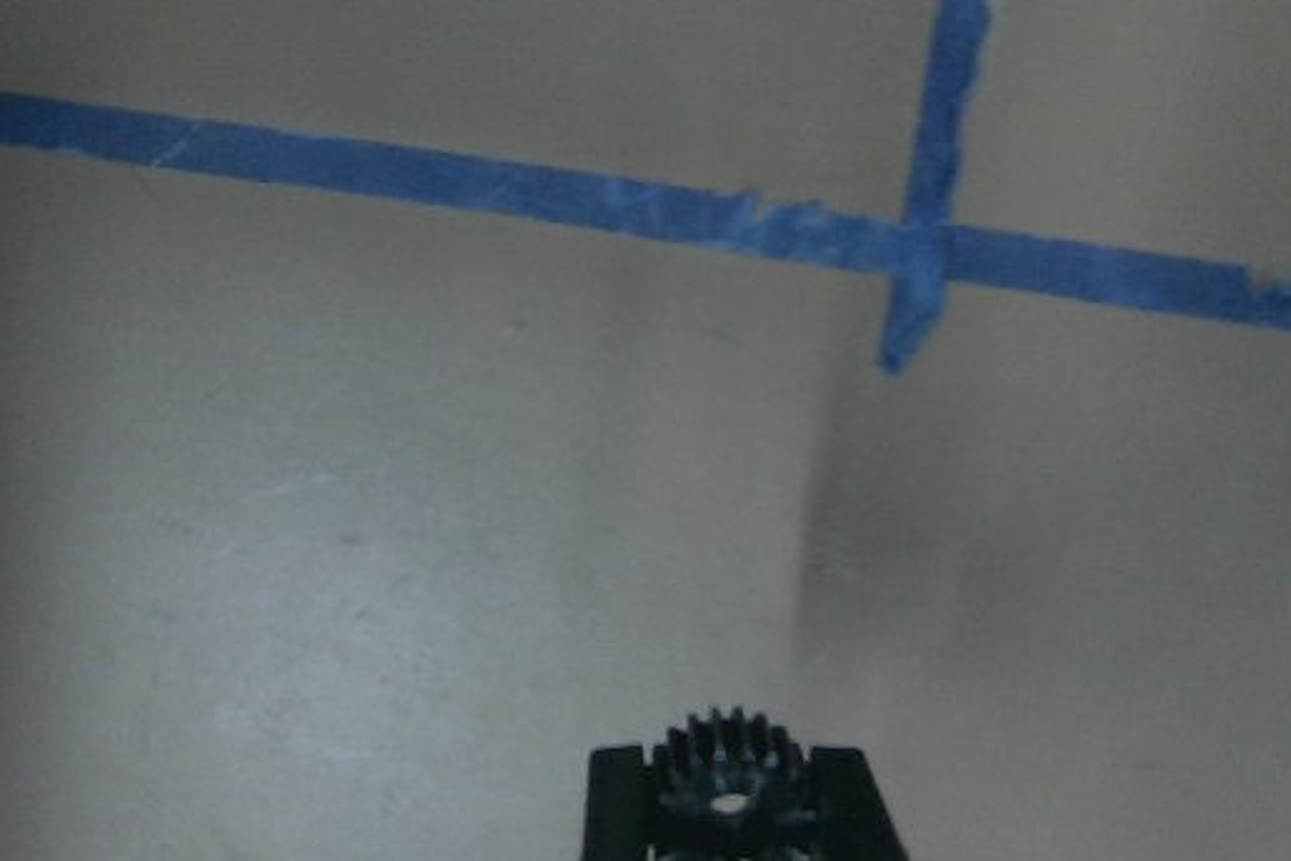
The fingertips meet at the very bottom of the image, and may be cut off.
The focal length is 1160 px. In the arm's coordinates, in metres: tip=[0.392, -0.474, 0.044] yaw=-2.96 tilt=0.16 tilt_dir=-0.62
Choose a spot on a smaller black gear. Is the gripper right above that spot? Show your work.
Smaller black gear: pixel (731, 817)
Spot straight below the gripper: (726, 822)
Error right in the picture ≈ 0.001 m
Error up in the picture ≈ 0.004 m
Picture right, in the arm's axes = (cos(yaw), sin(yaw)) = (cos(-2.96), sin(-2.96)) = (-0.984, -0.181)
Picture up, in the arm's axes = (-sin(yaw), cos(yaw)) = (0.181, -0.984)
Move = error right × picture right + error up × picture up = 0.001 × (-0.984, -0.181) + 0.004 × (0.181, -0.984) = (0.000, -0.004) m
Goal = tip + move = (0.392, -0.474) + (0.000, -0.004) = (0.392, -0.478) m
Length of the move = √(0.000² + (-0.004)²) = 0.004 m
Lined up (within 0.02 m)? 0.004 < 0.02, so yes
